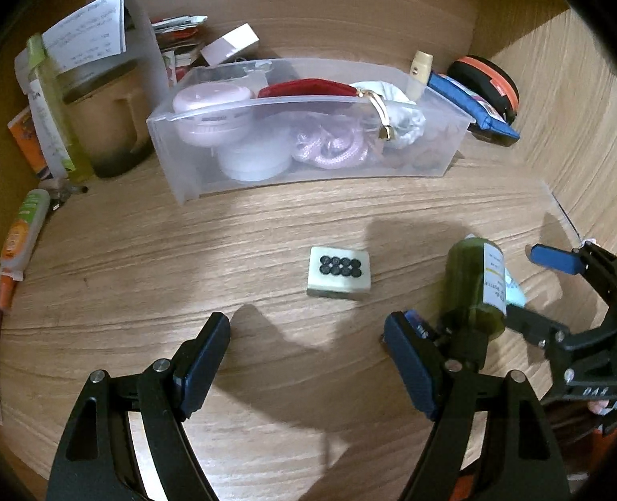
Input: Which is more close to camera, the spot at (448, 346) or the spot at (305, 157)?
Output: spot at (448, 346)
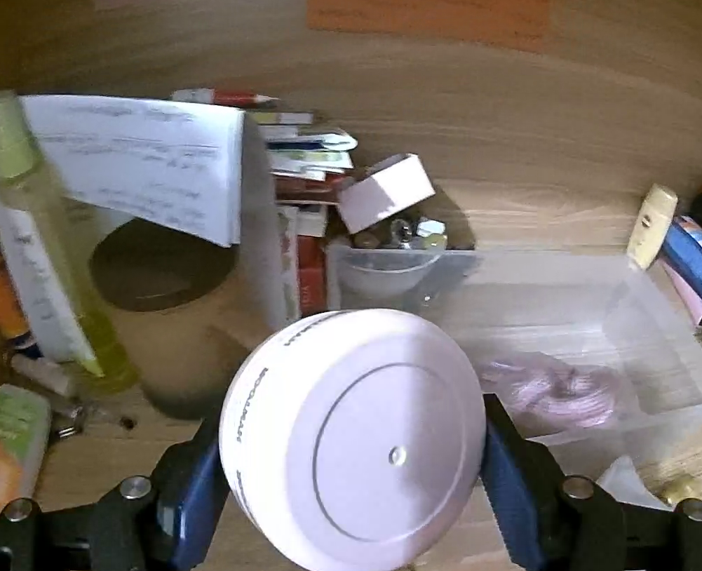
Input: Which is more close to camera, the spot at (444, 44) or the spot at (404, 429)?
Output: spot at (404, 429)
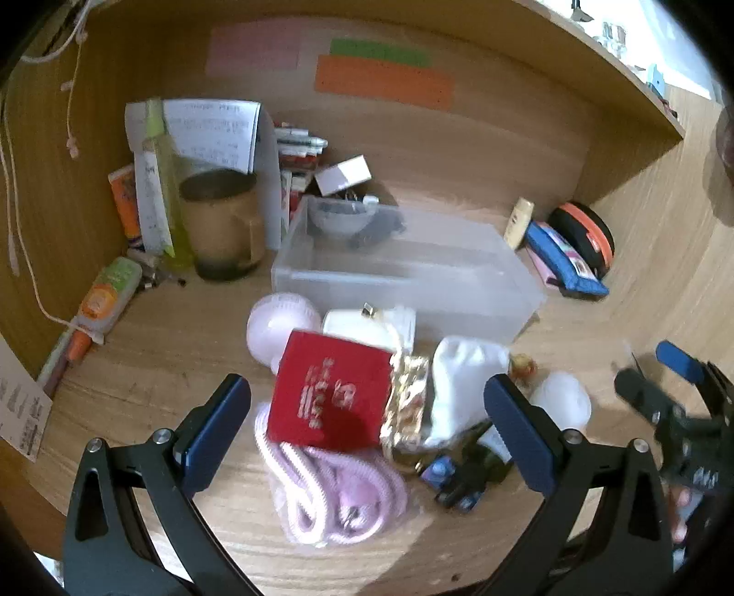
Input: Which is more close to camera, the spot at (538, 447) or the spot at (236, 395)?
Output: spot at (538, 447)
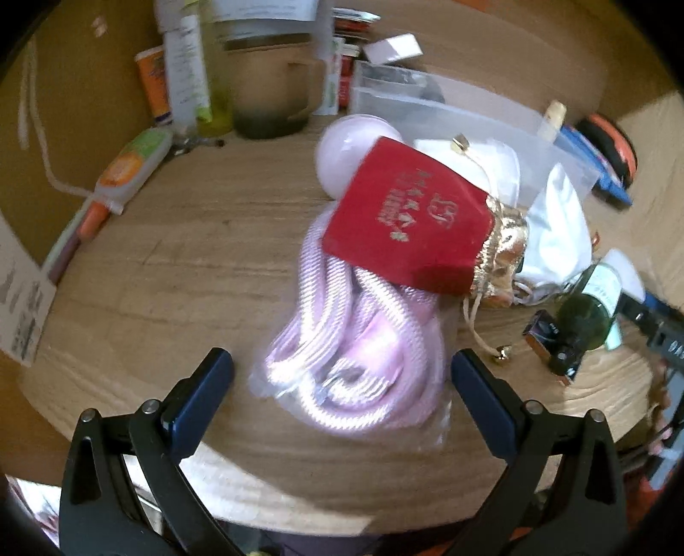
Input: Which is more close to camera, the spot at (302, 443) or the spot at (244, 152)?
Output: spot at (302, 443)
